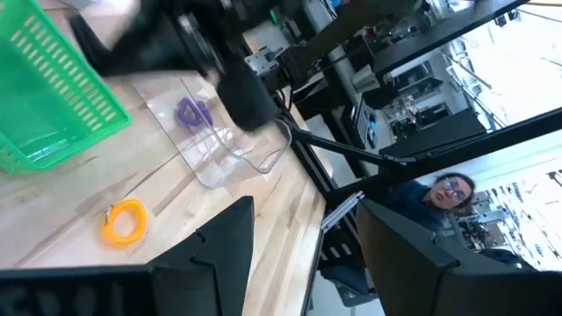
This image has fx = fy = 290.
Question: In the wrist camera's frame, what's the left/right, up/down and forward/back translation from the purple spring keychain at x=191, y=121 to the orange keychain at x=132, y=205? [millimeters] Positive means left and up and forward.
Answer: [30, -121, -135]

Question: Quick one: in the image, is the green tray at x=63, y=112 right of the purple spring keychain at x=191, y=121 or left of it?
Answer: left

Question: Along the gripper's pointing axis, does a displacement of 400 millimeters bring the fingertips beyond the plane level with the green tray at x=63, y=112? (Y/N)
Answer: Y

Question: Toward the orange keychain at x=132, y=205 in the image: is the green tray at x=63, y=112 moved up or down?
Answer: down

